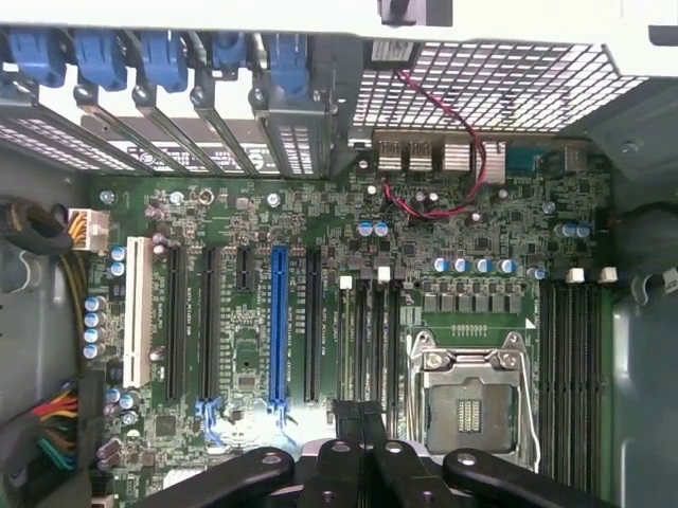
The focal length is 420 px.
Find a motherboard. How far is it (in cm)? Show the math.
Location: (298, 295)
Endpoints: (101, 342), (581, 319)
Apparent size = √((581 - 101)² + (342 - 319)²) = 481 px
Real size ≈ 29.8 cm
Depth = focal length × real size / apparent size = 420 × 29.8 / 481 = 26.0 cm
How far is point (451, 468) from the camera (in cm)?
9.9
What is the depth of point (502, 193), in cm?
25.4
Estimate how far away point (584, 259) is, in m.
0.263
